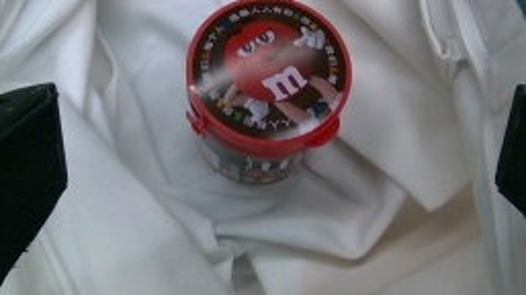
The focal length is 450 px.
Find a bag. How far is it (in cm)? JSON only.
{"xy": [377, 250], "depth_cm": 20.9}
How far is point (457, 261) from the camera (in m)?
0.171
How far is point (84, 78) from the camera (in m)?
0.213
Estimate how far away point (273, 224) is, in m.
0.189
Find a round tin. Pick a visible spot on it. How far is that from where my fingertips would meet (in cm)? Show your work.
Where the fingertips would meet: at (289, 106), depth ≈ 11.2 cm
Round tin: at (269, 74), depth ≈ 16.8 cm
Forward = object depth - fingertip depth = 16.8 - 11.2 = 5.6 cm
Right of the fingertips ≈ -0.3 cm
Down from the fingertips ≈ -1.1 cm
Straight-line distance = √(forward² + right² + down²) = √(5.6² + (-0.3)² + (-1.1)²) = 5.7 cm
